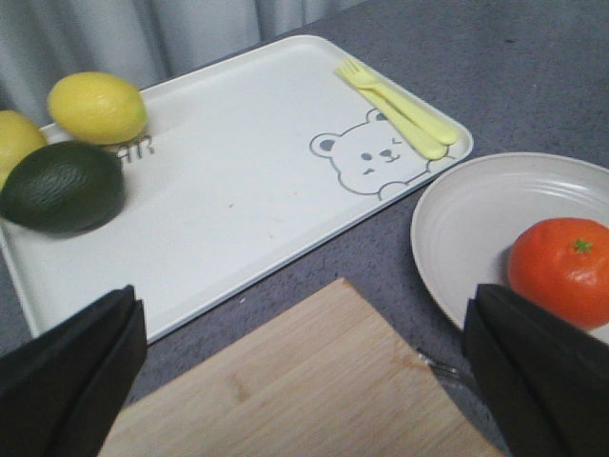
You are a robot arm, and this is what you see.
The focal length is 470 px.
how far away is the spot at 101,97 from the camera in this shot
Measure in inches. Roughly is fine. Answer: About 15 inches.
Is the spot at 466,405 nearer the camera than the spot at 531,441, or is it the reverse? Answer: The spot at 531,441.
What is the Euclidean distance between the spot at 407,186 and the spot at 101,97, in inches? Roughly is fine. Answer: About 10 inches.
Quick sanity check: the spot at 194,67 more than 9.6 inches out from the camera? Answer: Yes.
